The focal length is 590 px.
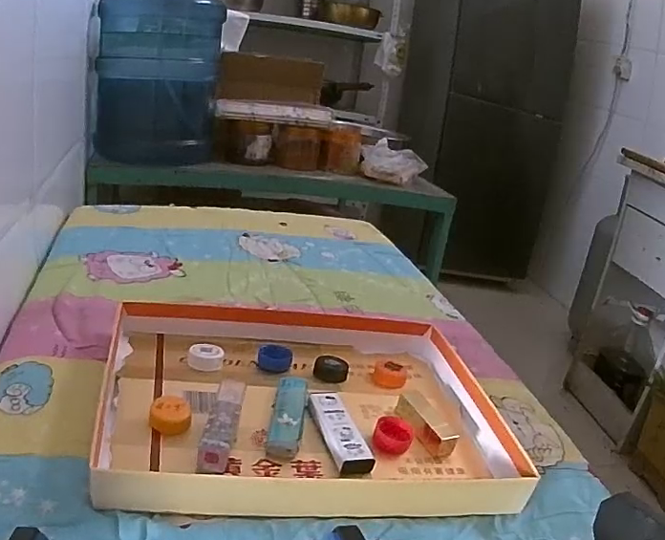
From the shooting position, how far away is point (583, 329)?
5.651 ft

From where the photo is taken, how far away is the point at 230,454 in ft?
1.230

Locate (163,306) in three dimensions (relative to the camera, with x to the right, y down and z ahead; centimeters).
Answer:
(-14.9, 3.1, 50.4)

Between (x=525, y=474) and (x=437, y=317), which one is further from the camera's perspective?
(x=437, y=317)

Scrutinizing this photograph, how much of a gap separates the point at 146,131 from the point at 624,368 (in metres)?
1.443

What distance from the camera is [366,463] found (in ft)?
1.263

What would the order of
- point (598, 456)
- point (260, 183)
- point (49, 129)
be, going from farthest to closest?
point (598, 456), point (260, 183), point (49, 129)

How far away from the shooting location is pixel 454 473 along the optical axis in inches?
16.13

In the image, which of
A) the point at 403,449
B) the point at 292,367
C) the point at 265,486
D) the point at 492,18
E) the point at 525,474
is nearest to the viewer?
the point at 265,486

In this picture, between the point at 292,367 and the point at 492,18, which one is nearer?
the point at 292,367

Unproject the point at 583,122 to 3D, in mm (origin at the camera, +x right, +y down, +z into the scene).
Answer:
(1135, -683, 2400)

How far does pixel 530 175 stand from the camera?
2.403 meters

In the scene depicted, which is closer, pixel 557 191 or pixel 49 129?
pixel 49 129

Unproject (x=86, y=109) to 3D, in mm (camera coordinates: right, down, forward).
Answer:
(-464, -335, 1064)

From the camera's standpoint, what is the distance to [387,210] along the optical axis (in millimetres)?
2695

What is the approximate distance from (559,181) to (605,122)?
0.373 m

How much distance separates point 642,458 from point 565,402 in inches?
13.68

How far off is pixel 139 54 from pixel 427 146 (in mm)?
1421

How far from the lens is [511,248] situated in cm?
251.7

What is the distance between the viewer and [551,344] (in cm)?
207.5

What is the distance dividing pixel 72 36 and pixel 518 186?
78.24 inches

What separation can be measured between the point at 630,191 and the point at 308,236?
1.133 meters

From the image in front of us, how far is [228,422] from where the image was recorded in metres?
0.374
